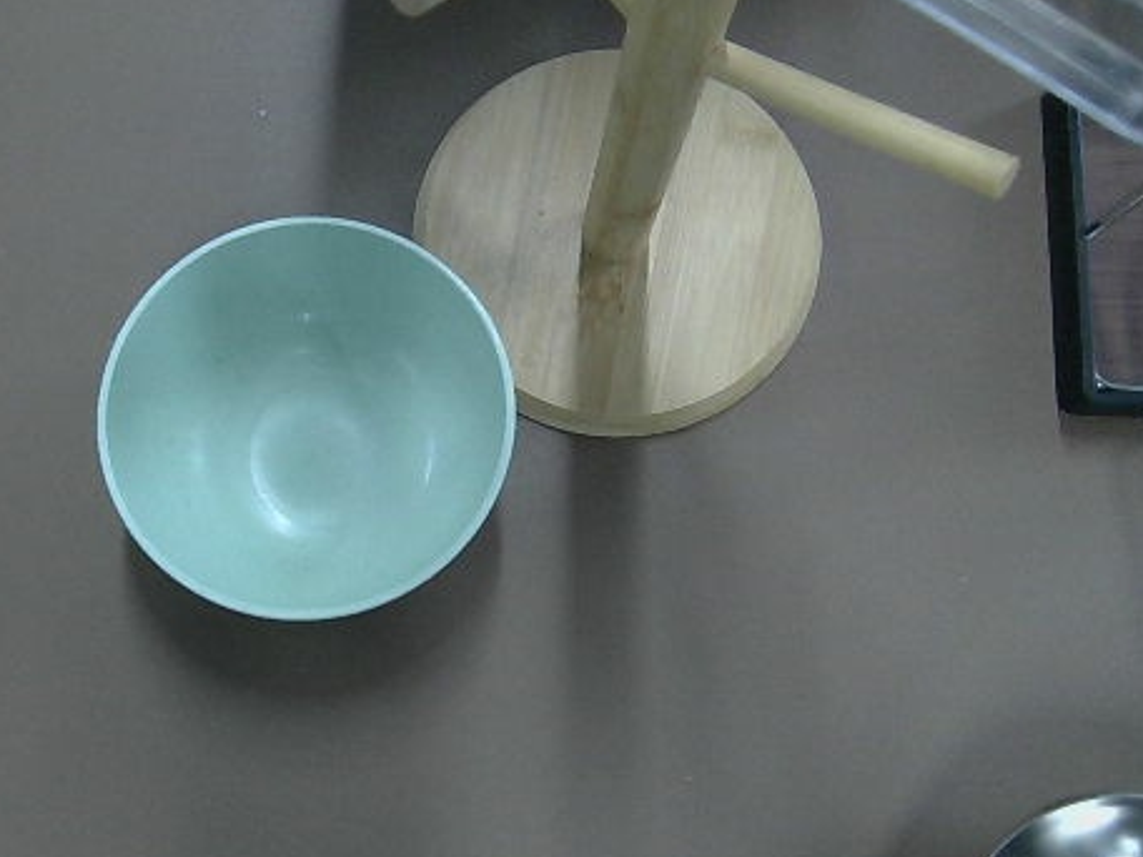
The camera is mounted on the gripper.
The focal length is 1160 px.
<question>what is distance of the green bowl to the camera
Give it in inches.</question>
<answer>16.5 inches</answer>
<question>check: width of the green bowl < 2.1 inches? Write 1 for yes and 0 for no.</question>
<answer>0</answer>
